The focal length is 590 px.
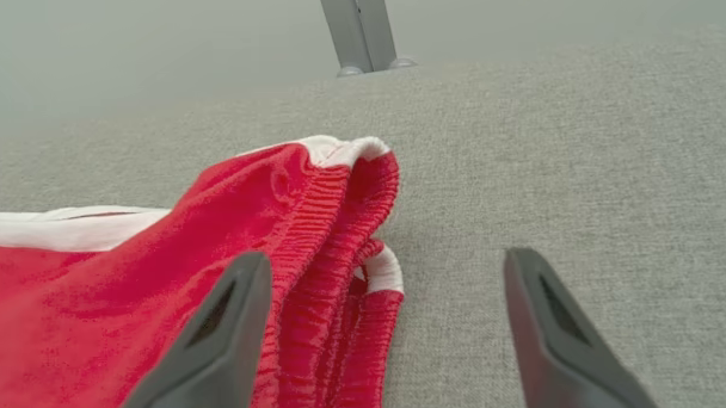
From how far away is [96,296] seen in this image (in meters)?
0.22

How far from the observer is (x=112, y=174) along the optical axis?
346mm

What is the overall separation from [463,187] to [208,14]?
0.56 m

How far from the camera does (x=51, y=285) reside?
0.23 meters

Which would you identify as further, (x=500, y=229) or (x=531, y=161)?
(x=531, y=161)

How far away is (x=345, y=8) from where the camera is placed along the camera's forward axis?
2.225 ft

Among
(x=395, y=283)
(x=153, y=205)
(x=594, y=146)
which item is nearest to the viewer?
(x=395, y=283)

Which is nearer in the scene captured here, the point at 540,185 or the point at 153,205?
the point at 540,185

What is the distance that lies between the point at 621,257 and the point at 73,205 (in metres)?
0.28

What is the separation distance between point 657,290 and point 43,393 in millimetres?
205

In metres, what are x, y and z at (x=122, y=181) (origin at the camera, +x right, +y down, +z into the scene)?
(-0.136, -0.012, 0.334)

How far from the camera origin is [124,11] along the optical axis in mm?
733

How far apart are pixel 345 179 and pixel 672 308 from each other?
109mm

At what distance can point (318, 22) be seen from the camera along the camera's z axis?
69.2 centimetres

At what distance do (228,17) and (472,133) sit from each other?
0.51 metres

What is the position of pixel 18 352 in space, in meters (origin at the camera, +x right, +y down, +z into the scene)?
(-0.124, 0.054, 0.210)

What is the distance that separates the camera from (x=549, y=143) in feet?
0.86

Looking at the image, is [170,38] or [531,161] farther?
[170,38]

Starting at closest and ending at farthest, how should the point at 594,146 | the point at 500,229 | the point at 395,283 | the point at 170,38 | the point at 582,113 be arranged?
the point at 395,283, the point at 500,229, the point at 594,146, the point at 582,113, the point at 170,38

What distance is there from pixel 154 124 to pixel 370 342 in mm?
271

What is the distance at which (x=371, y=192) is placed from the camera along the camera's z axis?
199 mm

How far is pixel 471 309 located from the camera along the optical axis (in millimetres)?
197

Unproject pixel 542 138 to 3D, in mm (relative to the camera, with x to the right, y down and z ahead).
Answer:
(81, -29, 267)
